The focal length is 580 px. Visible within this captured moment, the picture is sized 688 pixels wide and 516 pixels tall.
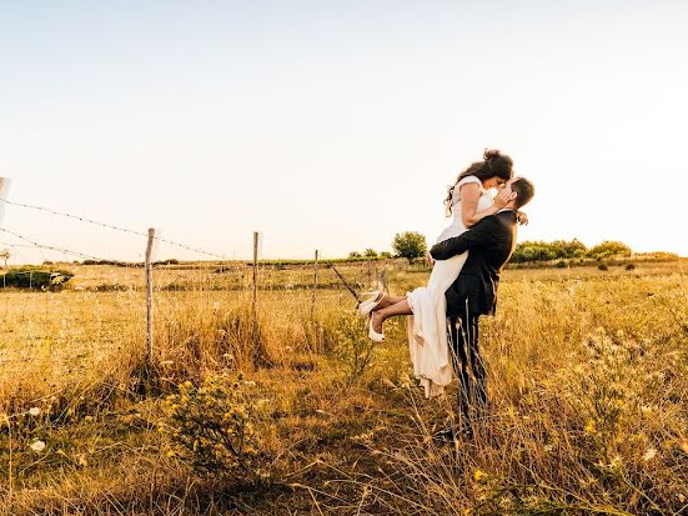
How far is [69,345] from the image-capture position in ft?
23.1

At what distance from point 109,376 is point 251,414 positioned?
2.69m

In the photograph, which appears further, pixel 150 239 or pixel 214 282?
pixel 214 282

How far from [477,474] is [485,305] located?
2056 mm

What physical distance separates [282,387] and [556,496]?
14.1 ft

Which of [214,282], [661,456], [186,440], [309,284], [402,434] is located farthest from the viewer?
[309,284]

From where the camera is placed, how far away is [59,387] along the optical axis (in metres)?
6.45

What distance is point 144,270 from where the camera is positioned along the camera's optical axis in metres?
7.82

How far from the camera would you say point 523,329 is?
771 cm

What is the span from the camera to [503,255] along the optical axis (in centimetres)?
430

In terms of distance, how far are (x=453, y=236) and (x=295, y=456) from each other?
207 centimetres

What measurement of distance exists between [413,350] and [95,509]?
7.33 ft

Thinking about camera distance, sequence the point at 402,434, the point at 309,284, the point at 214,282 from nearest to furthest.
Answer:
the point at 402,434
the point at 214,282
the point at 309,284

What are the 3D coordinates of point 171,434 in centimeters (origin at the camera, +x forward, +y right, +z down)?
(417, -111, 116)

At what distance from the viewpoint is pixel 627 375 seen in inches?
135

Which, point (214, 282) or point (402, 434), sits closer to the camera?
point (402, 434)

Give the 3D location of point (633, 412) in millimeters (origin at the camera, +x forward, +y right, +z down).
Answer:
(3385, 1749, 943)

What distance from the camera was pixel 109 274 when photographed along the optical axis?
7.86 meters

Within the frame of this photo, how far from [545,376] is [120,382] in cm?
455

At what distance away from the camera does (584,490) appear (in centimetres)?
294

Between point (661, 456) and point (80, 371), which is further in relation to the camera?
point (80, 371)

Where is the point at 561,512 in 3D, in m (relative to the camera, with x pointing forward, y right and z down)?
(2.03, 0.77, 0.90)

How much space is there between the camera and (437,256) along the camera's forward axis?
170 inches
